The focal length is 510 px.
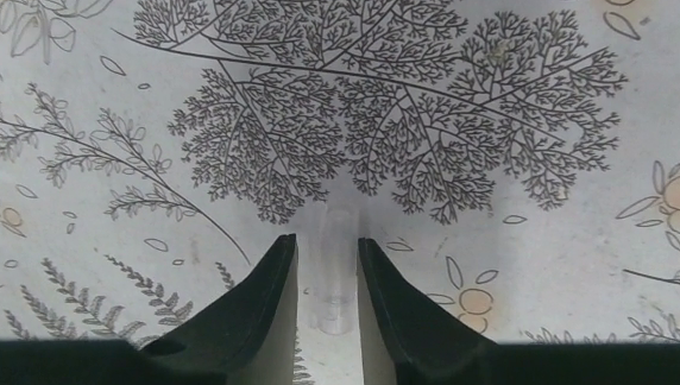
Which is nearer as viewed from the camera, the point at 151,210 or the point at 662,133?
the point at 662,133

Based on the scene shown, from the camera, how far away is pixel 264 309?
0.302 ft

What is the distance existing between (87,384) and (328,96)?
0.366 ft

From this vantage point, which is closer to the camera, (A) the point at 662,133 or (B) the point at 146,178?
(A) the point at 662,133

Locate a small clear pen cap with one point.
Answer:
(335, 278)

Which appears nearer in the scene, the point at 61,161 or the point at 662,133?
the point at 662,133

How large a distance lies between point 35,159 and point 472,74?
0.144 m

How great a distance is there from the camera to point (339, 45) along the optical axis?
0.131 m

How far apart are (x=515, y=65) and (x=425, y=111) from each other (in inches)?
0.96

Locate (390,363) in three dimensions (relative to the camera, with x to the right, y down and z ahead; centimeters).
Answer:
(0.8, 2.7, 8.1)

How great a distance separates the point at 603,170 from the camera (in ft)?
0.418

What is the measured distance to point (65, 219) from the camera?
17.7cm

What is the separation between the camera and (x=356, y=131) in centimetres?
13.9

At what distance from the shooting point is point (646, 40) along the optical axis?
0.375 ft

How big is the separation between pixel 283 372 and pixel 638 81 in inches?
4.27

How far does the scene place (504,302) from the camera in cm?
14.8

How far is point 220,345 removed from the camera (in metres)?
0.074

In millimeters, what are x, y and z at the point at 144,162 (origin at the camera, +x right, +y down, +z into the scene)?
(-61, -10, 160)
